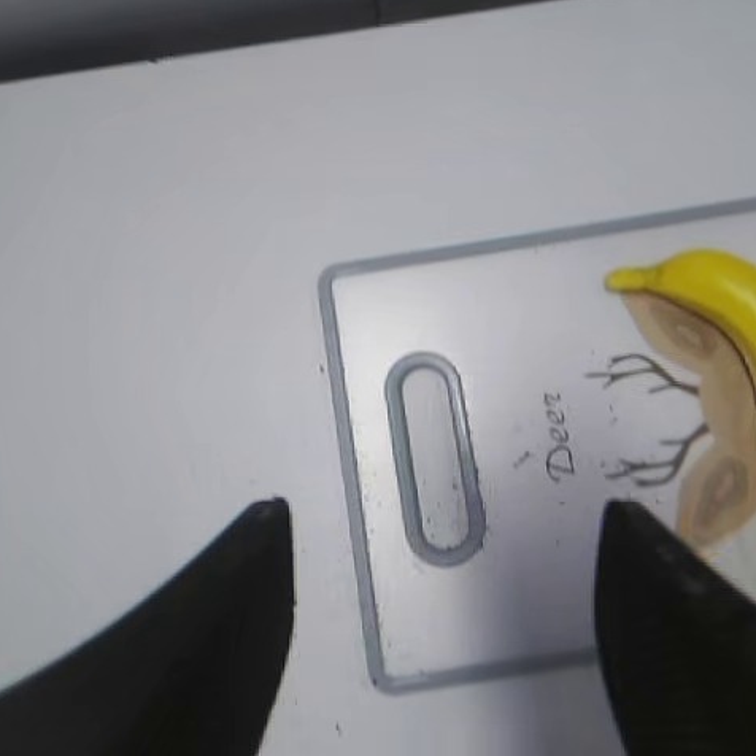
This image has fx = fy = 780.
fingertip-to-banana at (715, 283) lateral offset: right 5.2 in
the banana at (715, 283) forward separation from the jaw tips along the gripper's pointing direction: 10.3 in
